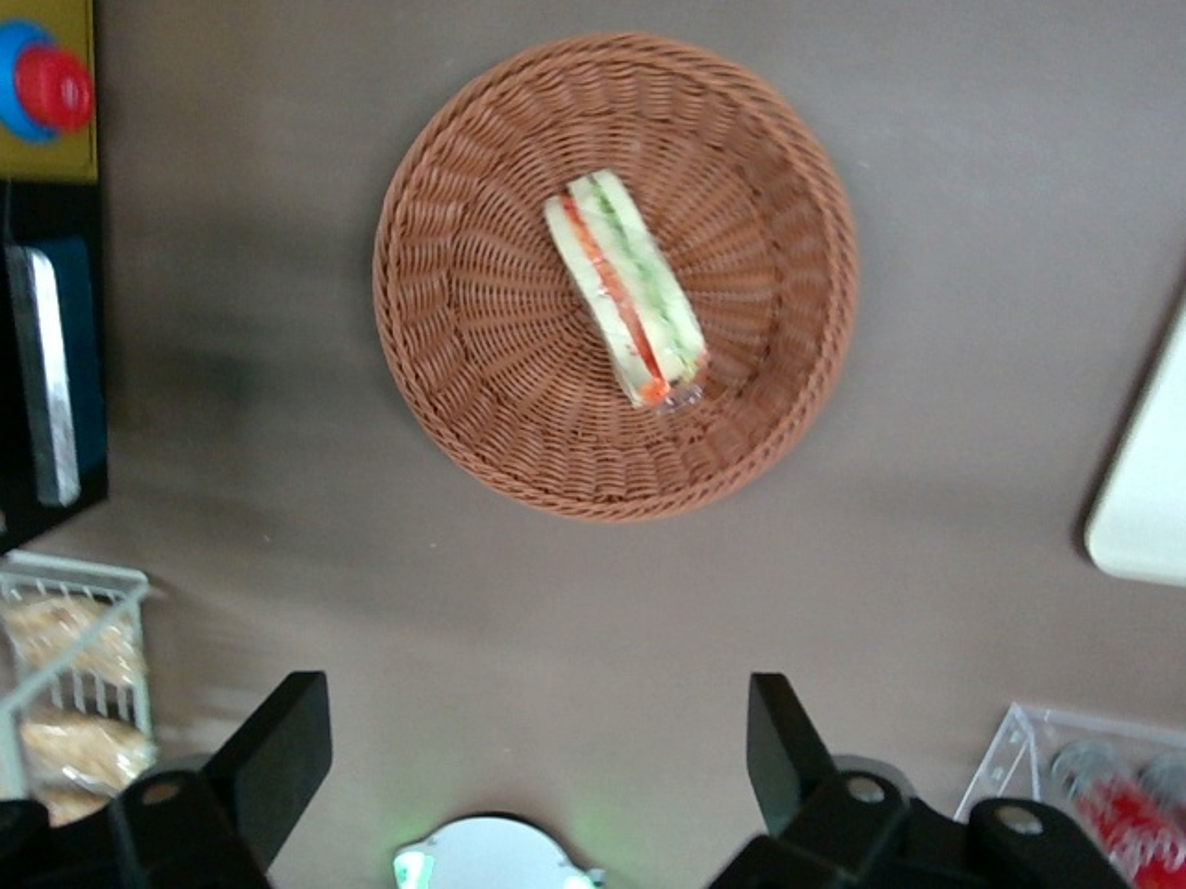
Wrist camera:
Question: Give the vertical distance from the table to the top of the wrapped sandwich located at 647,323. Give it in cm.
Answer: It reaches 12.7 cm.

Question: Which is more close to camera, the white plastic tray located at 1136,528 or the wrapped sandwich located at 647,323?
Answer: The wrapped sandwich is nearer.

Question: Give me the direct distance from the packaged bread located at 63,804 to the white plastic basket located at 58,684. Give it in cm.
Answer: Best guess: 11.5 cm.

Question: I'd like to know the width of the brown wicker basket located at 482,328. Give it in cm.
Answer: I'd say 28.9 cm.

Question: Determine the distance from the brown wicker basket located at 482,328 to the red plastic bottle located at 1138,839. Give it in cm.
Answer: I get 60.3 cm.

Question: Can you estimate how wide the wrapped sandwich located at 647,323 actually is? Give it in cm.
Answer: My estimate is 5.0 cm.

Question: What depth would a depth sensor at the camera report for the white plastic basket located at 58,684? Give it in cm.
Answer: I'd estimate 61.3 cm.

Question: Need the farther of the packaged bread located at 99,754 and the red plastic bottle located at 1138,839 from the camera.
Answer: It would be the packaged bread.

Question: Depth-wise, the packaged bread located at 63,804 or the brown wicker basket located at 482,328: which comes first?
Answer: Should be the brown wicker basket.

